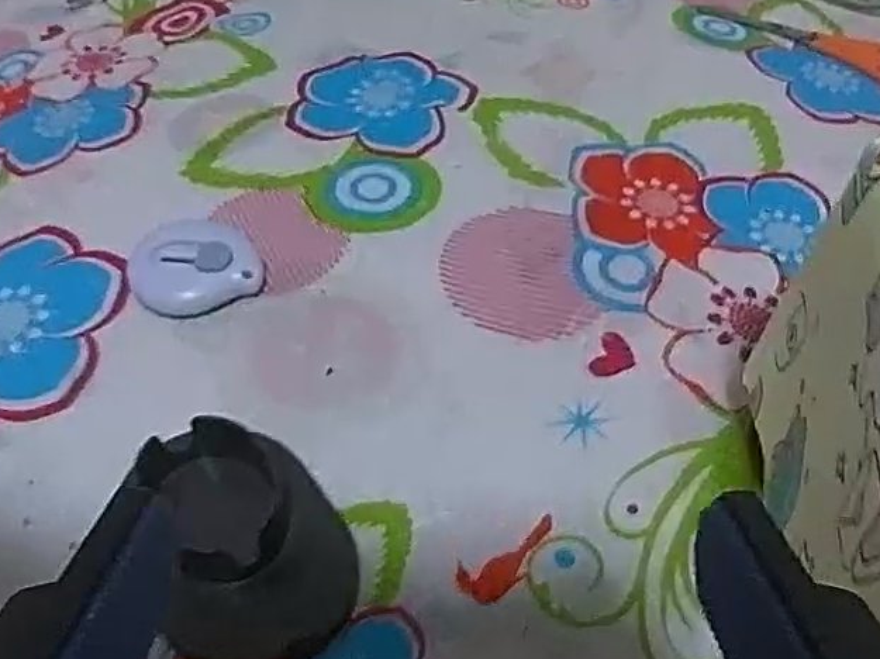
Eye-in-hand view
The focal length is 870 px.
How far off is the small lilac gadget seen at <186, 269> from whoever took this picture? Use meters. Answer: Measured from the camera, the small lilac gadget seen at <186, 269> is 0.267m away.
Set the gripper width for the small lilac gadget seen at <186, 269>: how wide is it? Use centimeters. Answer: From the image, the width of the small lilac gadget seen at <186, 269> is estimated at 4.2cm.
